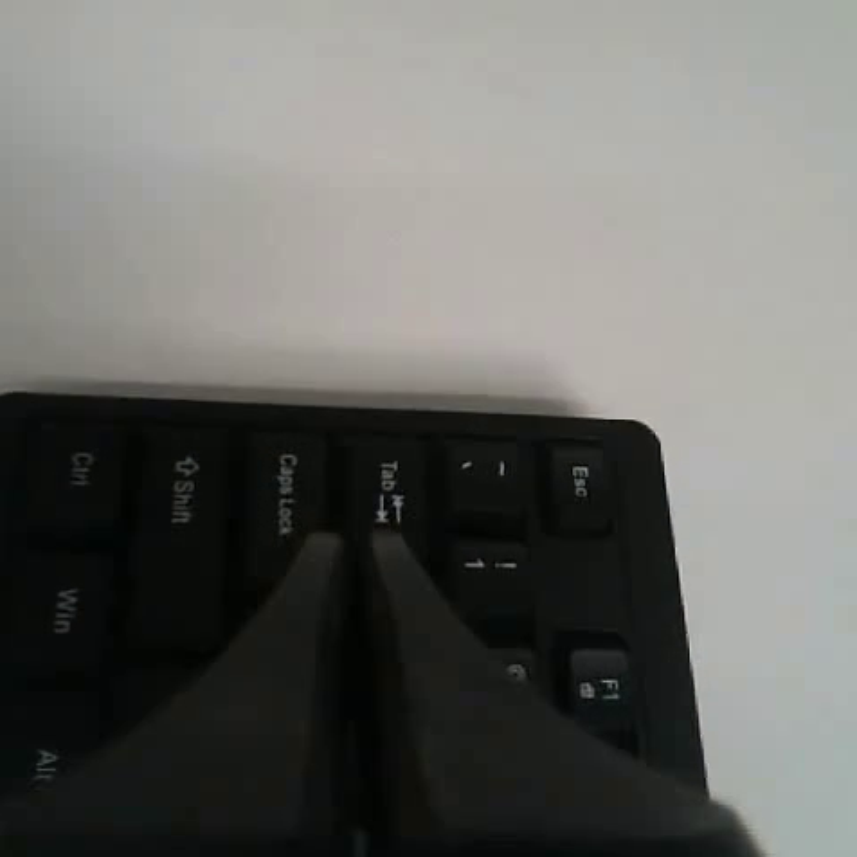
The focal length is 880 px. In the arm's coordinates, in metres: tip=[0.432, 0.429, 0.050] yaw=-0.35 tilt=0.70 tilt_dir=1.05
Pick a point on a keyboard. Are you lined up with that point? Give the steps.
Keyboard: at (105, 539)
Where the gripper would land if lowered vertically: (301, 661)
Gap right in the image ≈ -0.038 m
Gap up in the image ≈ 0.019 m
Image right, in the arm's axes = (cos(yaw), sin(yaw)) = (cos(-0.35), sin(-0.35)) = (0.939, -0.343)
Image up, in the arm's axes = (-sin(yaw), cos(yaw)) = (0.343, 0.939)
Move = gap right · image right + gap up · image up = -0.038 · (0.939, -0.343) + 0.019 · (0.343, 0.939) = (-0.029, 0.031) m
Target = tip + move = (0.432, 0.429) + (-0.029, 0.031) = (0.403, 0.460) m
Distance to move = √((-0.029)² + 0.031²) = 0.042 m
Lined up (within 0.02 m)? 0.042 ≥ 0.02, so no
